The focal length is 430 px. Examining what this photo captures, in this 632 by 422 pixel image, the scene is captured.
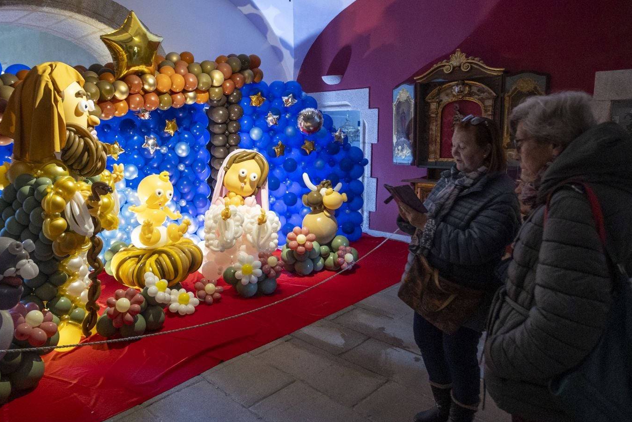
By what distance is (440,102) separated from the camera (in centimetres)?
612

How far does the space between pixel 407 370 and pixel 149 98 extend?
332 cm

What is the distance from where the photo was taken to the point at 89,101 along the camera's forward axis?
316 centimetres

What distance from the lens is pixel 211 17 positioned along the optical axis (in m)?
6.62

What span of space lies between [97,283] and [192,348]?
90cm

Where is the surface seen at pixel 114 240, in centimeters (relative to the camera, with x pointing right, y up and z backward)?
(-231, -33, -477)

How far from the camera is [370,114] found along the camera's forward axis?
278 inches

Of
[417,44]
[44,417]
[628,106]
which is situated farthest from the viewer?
[417,44]

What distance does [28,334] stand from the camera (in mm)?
2684

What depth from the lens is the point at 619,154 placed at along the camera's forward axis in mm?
1309

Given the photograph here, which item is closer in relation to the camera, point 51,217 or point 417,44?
point 51,217

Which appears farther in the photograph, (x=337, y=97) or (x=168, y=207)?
(x=337, y=97)

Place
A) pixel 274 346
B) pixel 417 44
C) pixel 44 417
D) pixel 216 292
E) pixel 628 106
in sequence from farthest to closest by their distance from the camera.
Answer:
1. pixel 417 44
2. pixel 628 106
3. pixel 216 292
4. pixel 274 346
5. pixel 44 417

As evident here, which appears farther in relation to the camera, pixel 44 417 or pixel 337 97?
pixel 337 97

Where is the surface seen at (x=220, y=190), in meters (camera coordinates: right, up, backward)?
(-1.04, 0.22, -4.58)

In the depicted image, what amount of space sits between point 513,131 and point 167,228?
3.53 m

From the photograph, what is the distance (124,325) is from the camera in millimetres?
3309

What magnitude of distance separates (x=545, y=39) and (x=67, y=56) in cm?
918

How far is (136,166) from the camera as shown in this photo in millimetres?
4866

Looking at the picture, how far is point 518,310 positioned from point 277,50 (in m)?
7.33

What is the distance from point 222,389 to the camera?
2867mm

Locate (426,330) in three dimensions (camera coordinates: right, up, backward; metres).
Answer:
(0.55, -0.61, -2.29)

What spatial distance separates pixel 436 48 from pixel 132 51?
4.29 m
